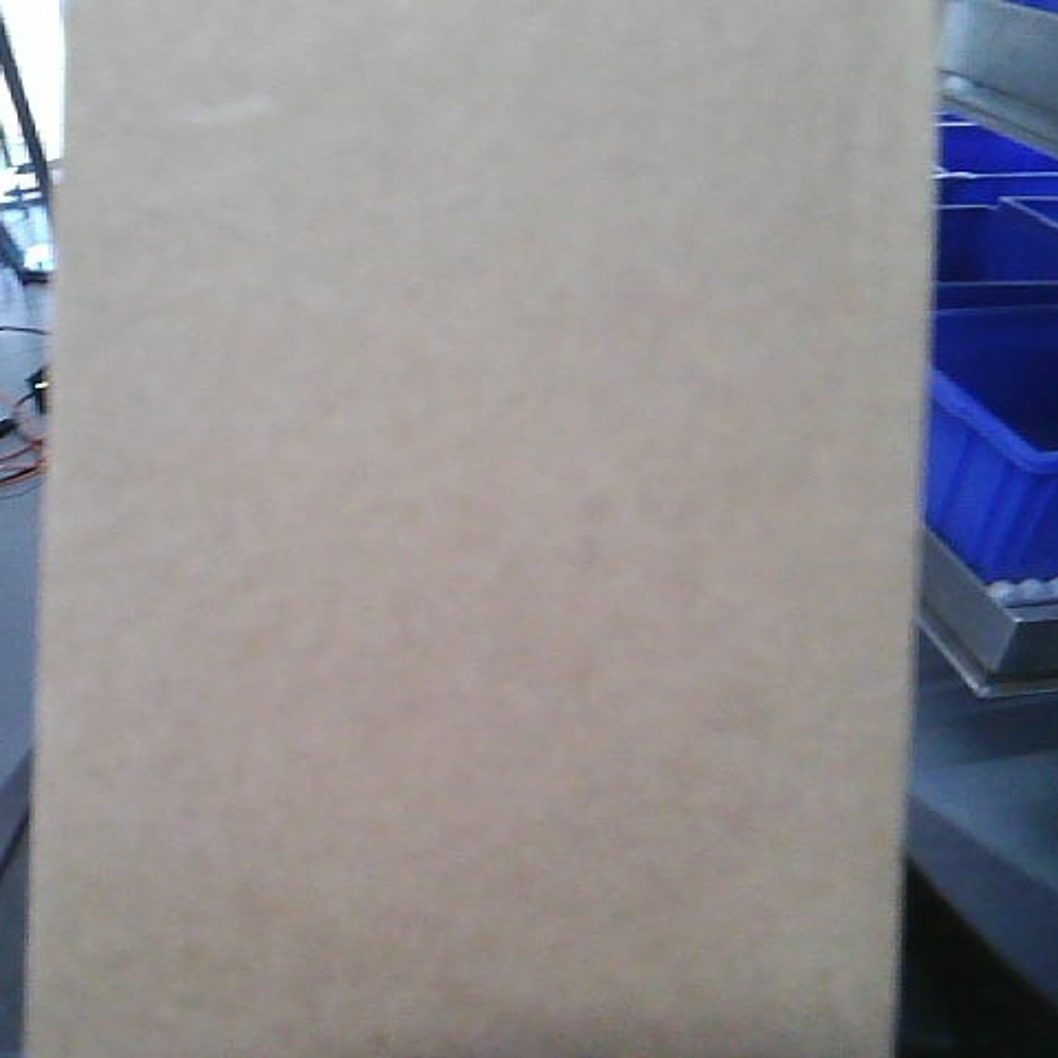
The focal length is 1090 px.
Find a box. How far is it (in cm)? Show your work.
Pixel: (481, 552)
Opposite edges: (45, 513), (915, 544)
Size in pixels = sqrt((915 - 45)^2 + (544 - 513)^2) = 871 px
Physical size ≈ 5.7 cm
Depth = focal length * physical size / size in pixels = 1090 * 5.7 / 871 = 7.1 cm
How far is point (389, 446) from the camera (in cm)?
7.1
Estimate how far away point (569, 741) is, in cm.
7.1
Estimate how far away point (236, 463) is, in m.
0.072
